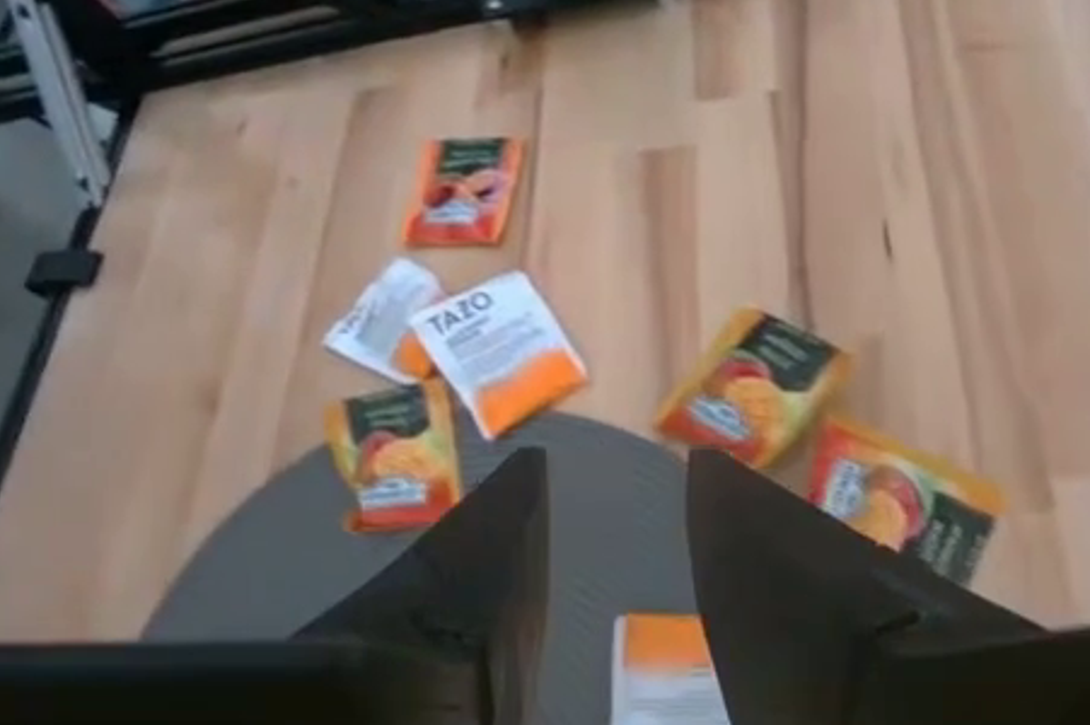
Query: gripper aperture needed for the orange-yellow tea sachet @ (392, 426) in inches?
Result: 2.3 inches
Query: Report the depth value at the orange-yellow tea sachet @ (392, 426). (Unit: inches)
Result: 15.8 inches
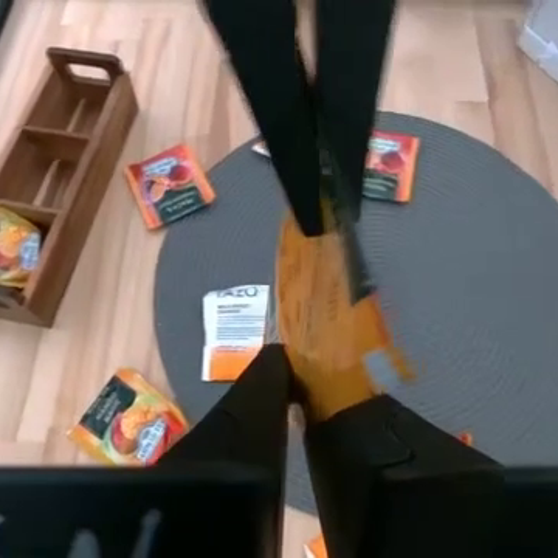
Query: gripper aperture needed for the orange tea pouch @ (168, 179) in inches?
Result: 2.6 inches
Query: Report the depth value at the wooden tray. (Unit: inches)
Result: 18.3 inches
